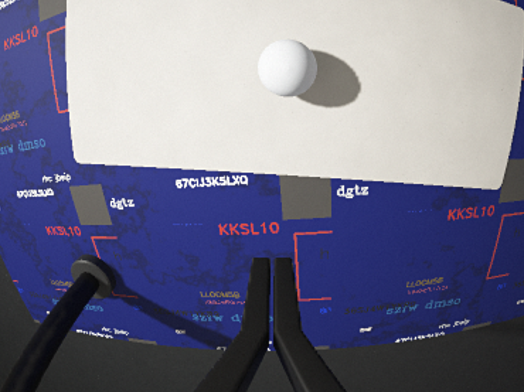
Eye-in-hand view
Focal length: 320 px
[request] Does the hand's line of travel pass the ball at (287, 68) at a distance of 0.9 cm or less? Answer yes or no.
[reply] no
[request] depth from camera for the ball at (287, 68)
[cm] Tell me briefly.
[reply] Around 31.7 cm.
